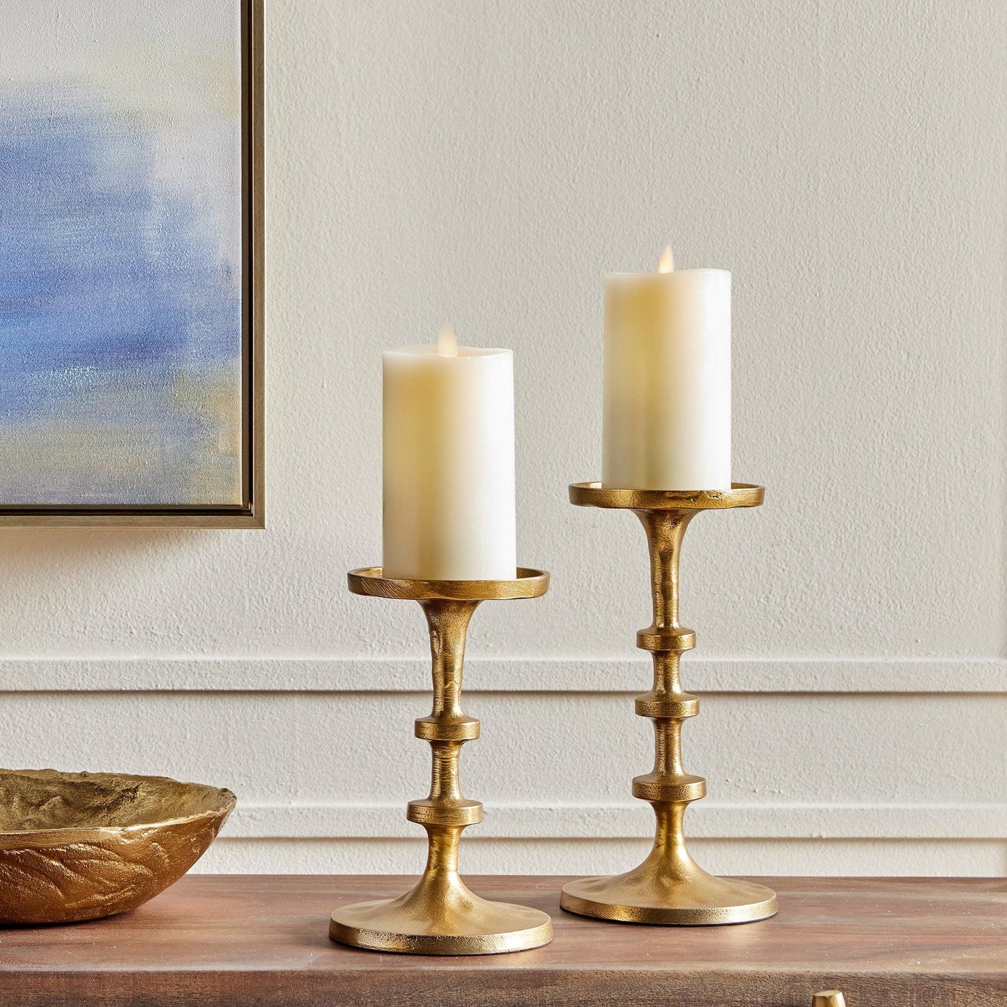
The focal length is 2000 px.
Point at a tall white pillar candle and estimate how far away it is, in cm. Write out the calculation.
Position in the image: (448, 462)
Edges: (446, 329), (450, 579)
Apparent span = √((450 − 446)² + (579 − 329)²) = 250 px
Physical span ≈ 14.7 cm
Depth = focal length × physical span / apparent span = 2000 × 14.7 / 250 = 117.6 cm
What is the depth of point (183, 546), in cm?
160.1
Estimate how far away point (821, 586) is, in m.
1.613
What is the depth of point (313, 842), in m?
1.607
